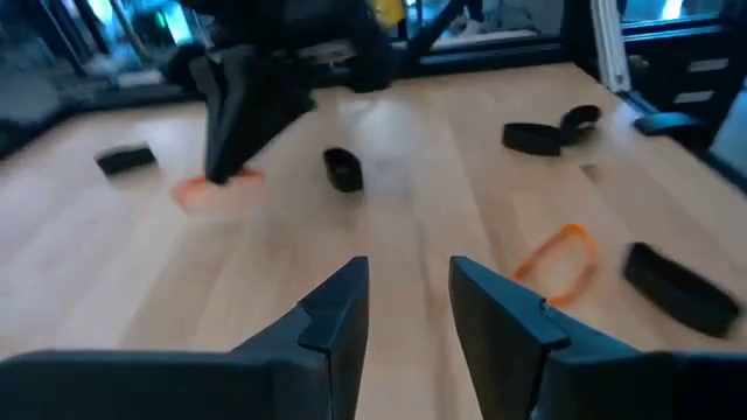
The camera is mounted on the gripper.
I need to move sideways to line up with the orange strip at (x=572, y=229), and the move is 12 centimeters to the right.
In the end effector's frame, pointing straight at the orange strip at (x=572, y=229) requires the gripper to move down.
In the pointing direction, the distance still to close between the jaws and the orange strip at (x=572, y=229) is 14 centimeters.
